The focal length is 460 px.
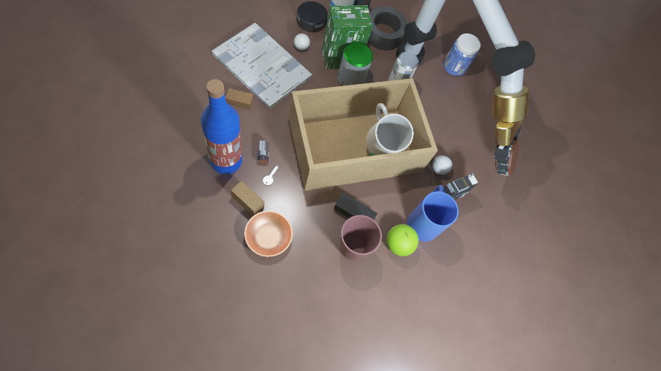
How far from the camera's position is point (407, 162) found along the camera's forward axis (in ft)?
3.543

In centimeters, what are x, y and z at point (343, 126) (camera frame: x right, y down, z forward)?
(3.3, -15.2, 118.1)

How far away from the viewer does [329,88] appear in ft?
3.539

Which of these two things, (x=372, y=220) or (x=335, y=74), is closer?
(x=372, y=220)

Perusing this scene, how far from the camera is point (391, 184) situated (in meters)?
1.139

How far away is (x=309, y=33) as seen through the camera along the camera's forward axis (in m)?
1.285

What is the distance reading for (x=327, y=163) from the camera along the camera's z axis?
100.2 cm

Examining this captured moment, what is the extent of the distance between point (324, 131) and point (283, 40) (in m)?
0.299

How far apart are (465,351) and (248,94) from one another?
0.788m

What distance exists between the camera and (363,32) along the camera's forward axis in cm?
113.0

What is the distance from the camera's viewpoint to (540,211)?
3.836 feet

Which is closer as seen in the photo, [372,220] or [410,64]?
[372,220]

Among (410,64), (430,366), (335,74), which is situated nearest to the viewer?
(430,366)

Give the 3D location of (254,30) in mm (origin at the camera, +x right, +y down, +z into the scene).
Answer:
(-204, -420, 1248)

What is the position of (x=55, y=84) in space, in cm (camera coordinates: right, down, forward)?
(-66.4, -24.4, 111.5)

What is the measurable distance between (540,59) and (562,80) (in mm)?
89

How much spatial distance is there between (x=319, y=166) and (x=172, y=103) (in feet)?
1.395

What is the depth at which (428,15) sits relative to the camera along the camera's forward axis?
1127 millimetres

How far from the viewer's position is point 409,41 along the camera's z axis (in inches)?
47.83

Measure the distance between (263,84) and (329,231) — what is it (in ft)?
1.376

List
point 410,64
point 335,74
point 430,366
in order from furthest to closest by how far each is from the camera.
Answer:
point 335,74 → point 410,64 → point 430,366

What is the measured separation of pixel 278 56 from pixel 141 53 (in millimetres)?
351
